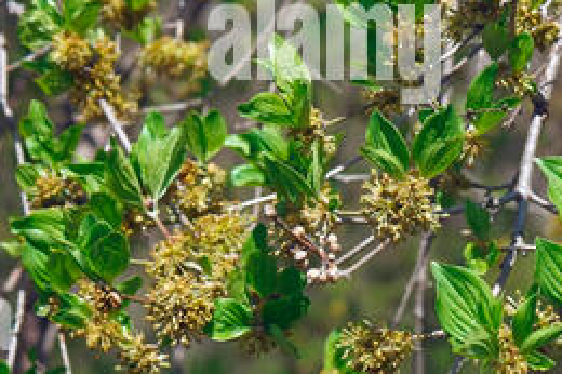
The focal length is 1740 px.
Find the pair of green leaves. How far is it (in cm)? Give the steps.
Location: (424, 145)
Opposite edges: (362, 150), (463, 137)
Size in pixels = sqrt((463 - 362)^2 + (150 - 137)^2) = 102 px
True size: about 3.6 cm
Depth = focal length * true size / size in pixels = 1740 * 3.6 / 102 = 61.4 cm
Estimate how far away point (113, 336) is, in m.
0.635
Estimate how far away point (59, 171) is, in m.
0.720
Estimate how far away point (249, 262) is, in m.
0.653
